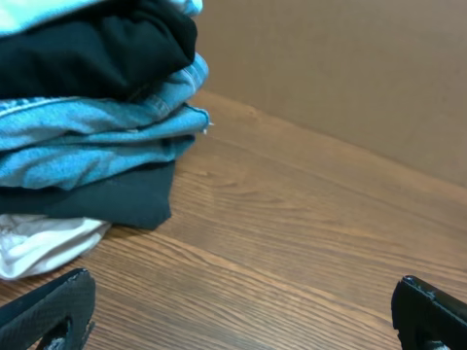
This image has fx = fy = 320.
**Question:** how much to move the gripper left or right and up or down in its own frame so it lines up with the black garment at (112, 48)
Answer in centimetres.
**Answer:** The alignment correction needed for the black garment at (112, 48) in gripper coordinates is 8.9 centimetres to the left and 5.6 centimetres up.

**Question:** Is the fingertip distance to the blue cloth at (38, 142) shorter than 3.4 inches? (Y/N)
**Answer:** N.

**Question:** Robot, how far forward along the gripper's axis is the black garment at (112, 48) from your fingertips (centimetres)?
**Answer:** About 15.6 centimetres.

